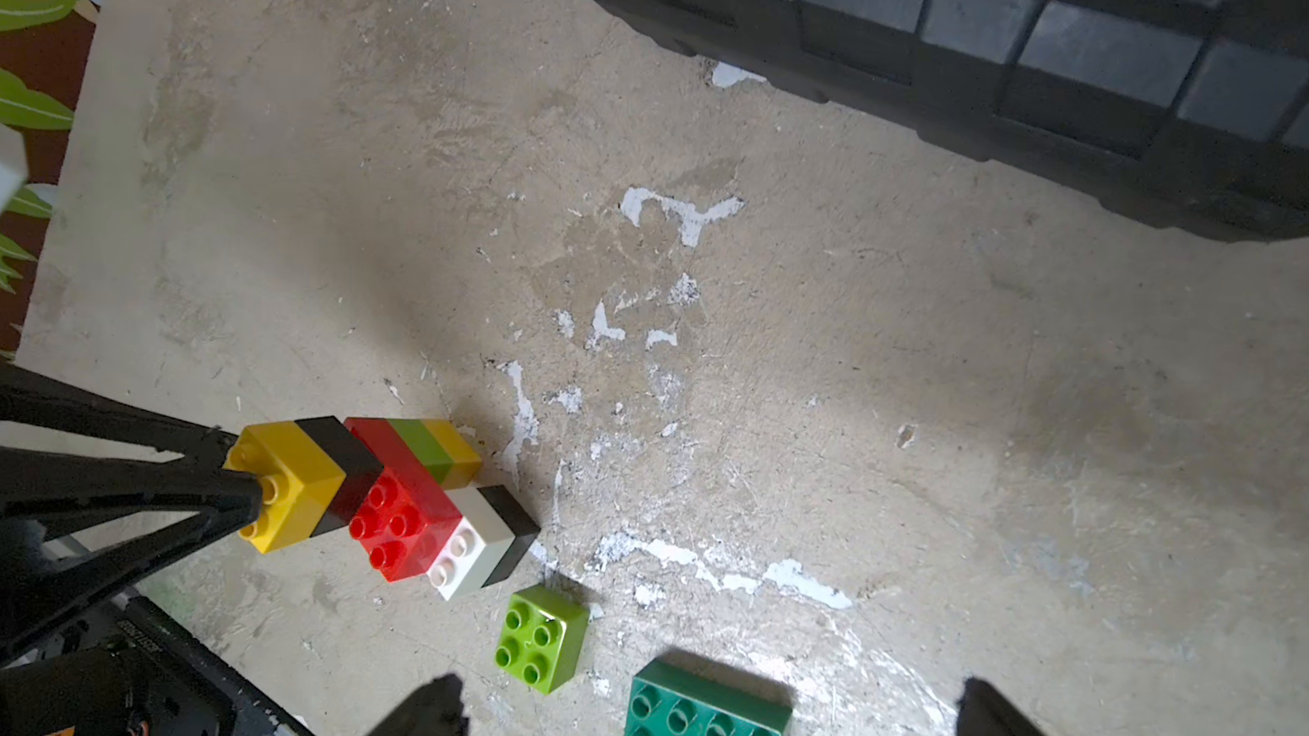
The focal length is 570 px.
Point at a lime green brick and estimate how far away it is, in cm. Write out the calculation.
Pixel: (546, 622)
Edge pixels: (503, 629), (580, 649)
Apparent size = √((580 - 503)² + (649 - 629)²) = 80 px
True size ≈ 3.6 cm
Depth = focal length × true size / apparent size = 570 × 3.6 / 80 = 25.6 cm
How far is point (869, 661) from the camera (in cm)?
22.1
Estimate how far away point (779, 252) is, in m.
0.24
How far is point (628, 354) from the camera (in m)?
0.27
